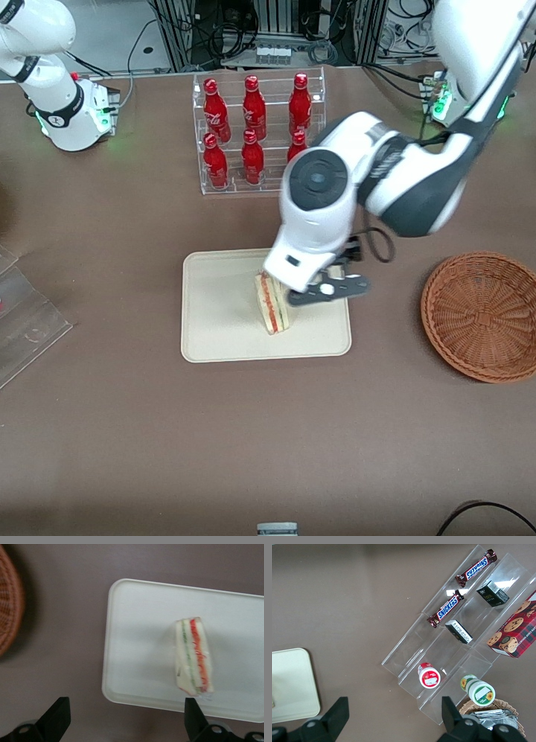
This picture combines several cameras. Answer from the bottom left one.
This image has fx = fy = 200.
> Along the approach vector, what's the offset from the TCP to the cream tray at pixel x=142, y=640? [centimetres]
About 24.3 centimetres.
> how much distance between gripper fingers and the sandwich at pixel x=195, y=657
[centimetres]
About 22.0 centimetres.
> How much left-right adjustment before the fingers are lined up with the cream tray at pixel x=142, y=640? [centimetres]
1.1 centimetres to the right.
